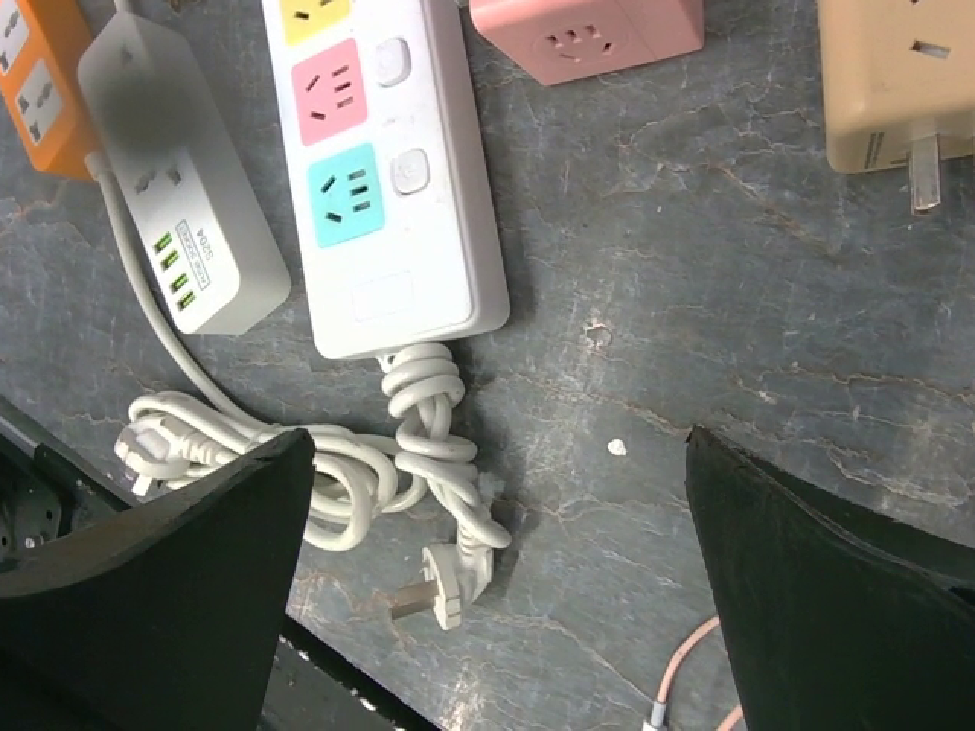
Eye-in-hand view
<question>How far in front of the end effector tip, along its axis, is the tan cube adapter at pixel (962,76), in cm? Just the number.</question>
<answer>6.0</answer>
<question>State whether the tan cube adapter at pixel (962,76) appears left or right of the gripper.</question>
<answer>right</answer>
